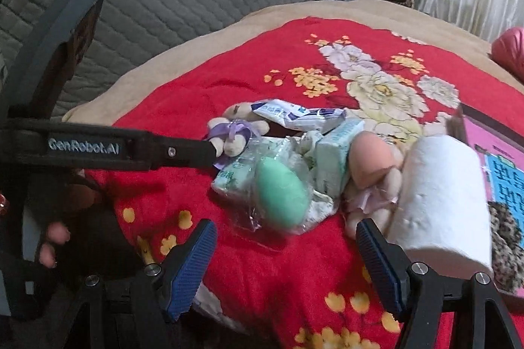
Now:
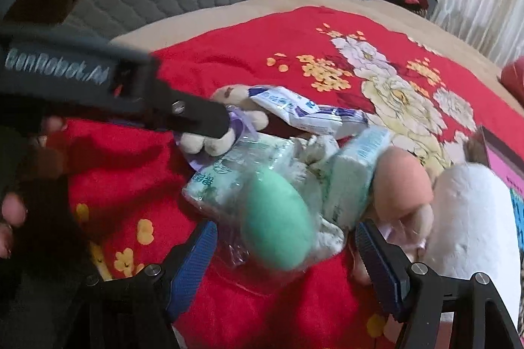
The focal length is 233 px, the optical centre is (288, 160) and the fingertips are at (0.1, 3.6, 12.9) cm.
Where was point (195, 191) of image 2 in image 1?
[221, 183]
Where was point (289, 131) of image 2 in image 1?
[286, 132]
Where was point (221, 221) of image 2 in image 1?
[241, 201]
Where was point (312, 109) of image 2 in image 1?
[303, 113]
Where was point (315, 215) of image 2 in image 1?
[307, 188]
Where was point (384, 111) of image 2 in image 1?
[367, 105]
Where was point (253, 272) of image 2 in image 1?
[268, 233]
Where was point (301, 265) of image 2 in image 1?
[302, 225]
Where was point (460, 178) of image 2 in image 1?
[423, 147]
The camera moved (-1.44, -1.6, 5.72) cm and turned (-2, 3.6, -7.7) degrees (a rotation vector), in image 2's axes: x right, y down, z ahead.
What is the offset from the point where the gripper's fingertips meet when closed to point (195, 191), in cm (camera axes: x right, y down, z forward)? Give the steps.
Match in image 1: (221, 183)
Lens distortion: small
Corrected for the turn = (221, 183) rotated by (2, -3.6, 7.7) degrees = (203, 165)
Disparity in y = 165 - 191 = -26 px
Pixels from centre = 165 - 160 = 5 px
Depth = (focal length * move down - pixels from centre * move ahead) / disparity = (233 * (-1.6) - 5 * 5.72) / (-26) = (-372.8 - 28.6) / (-26) = -401.4 / (-26) = 15.4 cm
Right of the camera ≈ -6.6 cm
Down from the camera ≈ 2.2 cm
Offset = (right, down, depth) - fingertips = (-6.6, 2.2, 15.4) - (0.1, 3.6, 12.9) = (-6.7, -1.4, 2.5) cm
Would closing now pinch that exact spot? no
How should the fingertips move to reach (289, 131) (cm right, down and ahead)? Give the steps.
Match in image 1: (286, 132)
Lens distortion: small
Corrected for the turn = (286, 132) rotated by (2, -3.6, 7.7) degrees = (276, 123)
Disparity in x = 276 - 289 = -13 px
Pixels from centre = 276 - 288 = -12 px
Depth = (focal length * move right - pixels from centre * move ahead) / disparity = (233 * (-1.44) - (-12) * 5.72) / (-13) = (-335.52 - (-68.64)) / (-13) = -266.88 / (-13) = 20.5 cm
Right of the camera = (x - centre x) * depth / focal length = (289 - 288) * 20.5 / 233 = 0.1 cm
Down from the camera = (y - centre y) * depth / focal length = (131 - 160) * 20.5 / 233 = -2.6 cm
Offset = (right, down, depth) - fingertips = (0.1, -2.6, 20.5) - (0.1, 3.6, 12.9) = (0.0, -6.2, 7.6) cm
Would closing now pinch that exact spot? no
